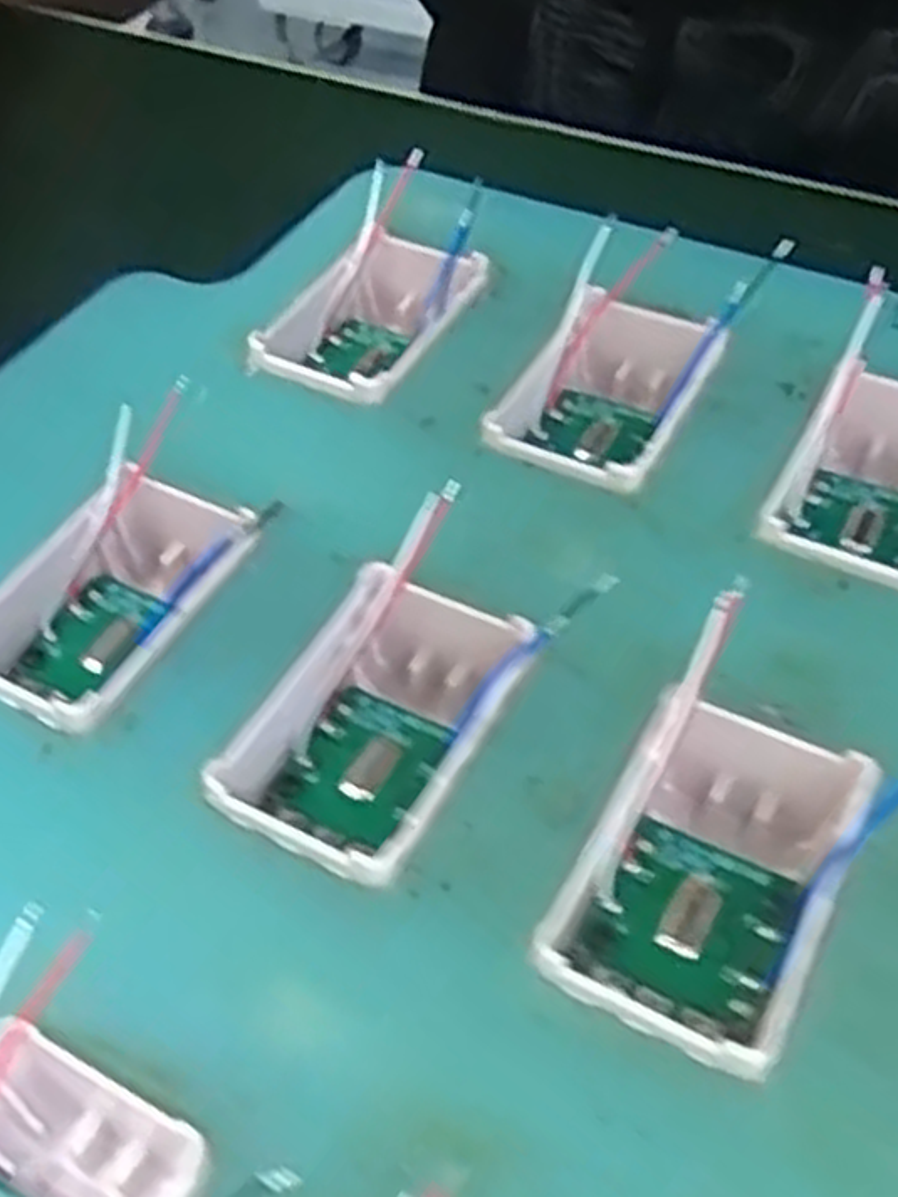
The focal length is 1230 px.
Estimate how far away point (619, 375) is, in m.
0.14
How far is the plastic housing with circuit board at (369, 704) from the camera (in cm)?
12.0
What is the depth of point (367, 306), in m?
0.16
